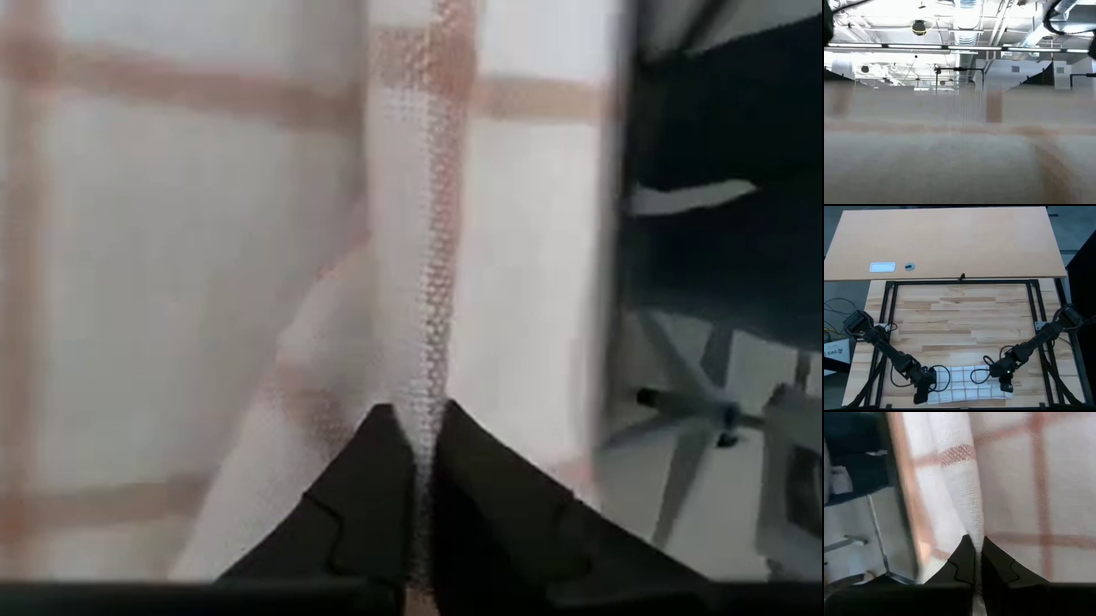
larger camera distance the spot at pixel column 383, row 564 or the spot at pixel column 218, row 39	The spot at pixel column 218, row 39
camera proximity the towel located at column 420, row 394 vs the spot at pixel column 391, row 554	The spot at pixel column 391, row 554
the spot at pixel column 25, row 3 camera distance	10.3 cm
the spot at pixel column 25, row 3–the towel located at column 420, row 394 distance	8.1 cm
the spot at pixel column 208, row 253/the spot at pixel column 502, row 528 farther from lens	The spot at pixel column 208, row 253
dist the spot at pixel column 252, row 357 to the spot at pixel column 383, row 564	7.5 cm
